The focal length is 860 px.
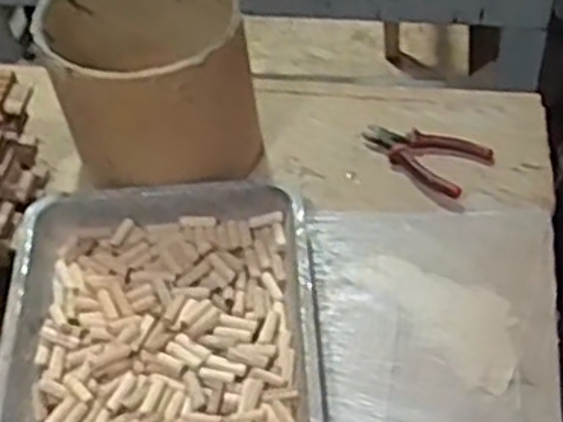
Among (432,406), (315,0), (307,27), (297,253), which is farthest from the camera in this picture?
(307,27)

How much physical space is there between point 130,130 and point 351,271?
0.27m

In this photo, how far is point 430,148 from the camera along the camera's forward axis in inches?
39.85

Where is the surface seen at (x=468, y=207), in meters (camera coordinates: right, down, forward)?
(0.214, -0.004, 0.965)

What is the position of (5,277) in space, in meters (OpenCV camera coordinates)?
(-0.278, 0.069, 0.902)

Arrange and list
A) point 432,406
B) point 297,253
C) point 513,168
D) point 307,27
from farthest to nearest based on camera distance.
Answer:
point 307,27, point 513,168, point 297,253, point 432,406

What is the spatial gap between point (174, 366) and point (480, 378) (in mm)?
297

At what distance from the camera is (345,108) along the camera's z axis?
107.0 cm

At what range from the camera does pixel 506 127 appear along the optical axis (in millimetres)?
1025

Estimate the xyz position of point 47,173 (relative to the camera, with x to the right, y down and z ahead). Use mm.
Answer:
(-277, -44, 1064)

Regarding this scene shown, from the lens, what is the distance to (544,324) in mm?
850

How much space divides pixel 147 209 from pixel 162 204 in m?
0.02

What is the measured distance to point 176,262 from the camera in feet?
3.00

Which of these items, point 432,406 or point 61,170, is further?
point 61,170

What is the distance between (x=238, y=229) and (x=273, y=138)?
0.15 meters

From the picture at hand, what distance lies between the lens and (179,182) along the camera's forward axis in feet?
3.21

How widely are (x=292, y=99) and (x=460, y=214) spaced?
26.3 centimetres

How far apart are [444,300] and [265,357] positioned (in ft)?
0.66

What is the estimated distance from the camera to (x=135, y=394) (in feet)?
2.68

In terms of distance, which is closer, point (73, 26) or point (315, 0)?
point (73, 26)

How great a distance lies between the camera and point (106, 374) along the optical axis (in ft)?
2.72

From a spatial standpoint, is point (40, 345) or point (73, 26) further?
point (73, 26)

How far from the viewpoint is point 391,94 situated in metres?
1.09
